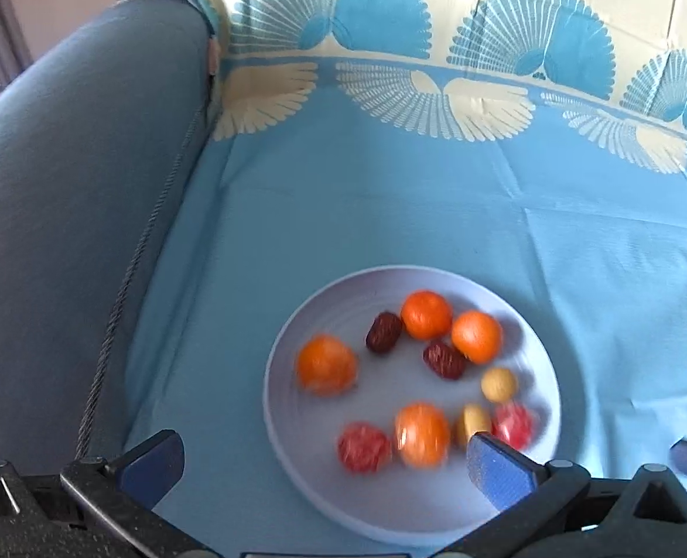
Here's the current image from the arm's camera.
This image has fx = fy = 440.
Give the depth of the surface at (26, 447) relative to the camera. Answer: The camera is 6.5 in from the surface at (26, 447).
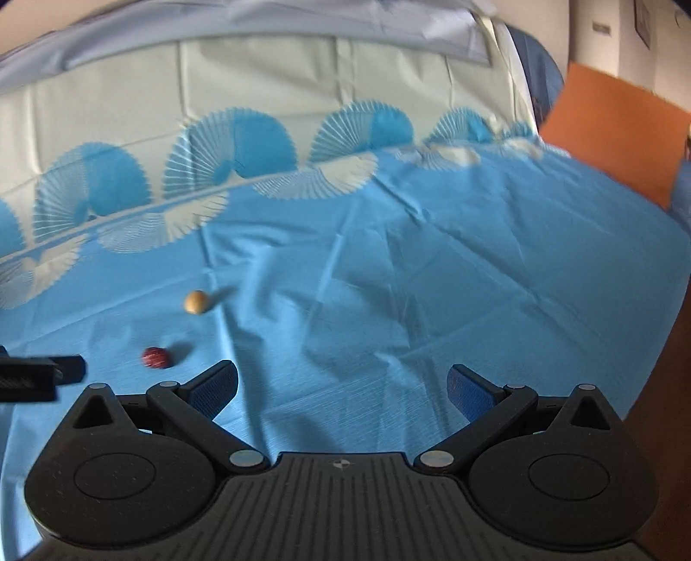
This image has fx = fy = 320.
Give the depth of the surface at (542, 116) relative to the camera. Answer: The camera is 33.3 in from the surface at (542, 116).
